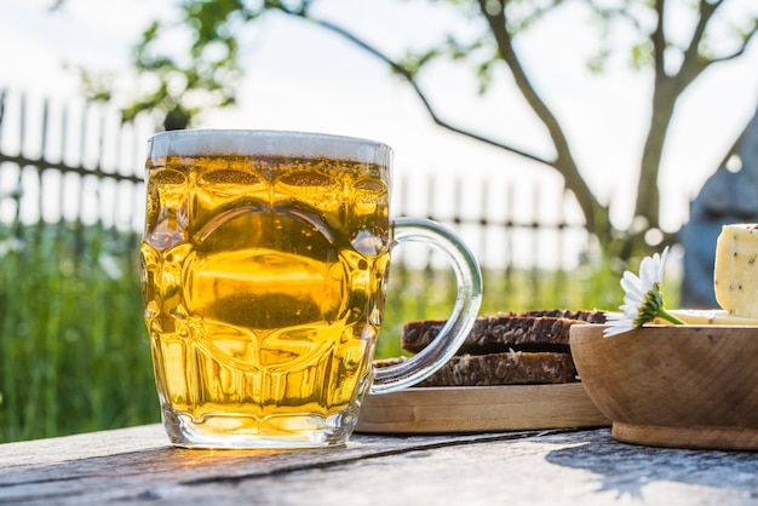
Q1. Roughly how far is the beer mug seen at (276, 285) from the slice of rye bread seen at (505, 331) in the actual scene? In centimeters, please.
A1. 19.3

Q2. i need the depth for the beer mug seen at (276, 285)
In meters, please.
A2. 0.716

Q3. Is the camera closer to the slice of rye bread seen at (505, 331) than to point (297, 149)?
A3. No

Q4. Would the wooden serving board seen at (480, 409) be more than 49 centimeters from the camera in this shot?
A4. Yes

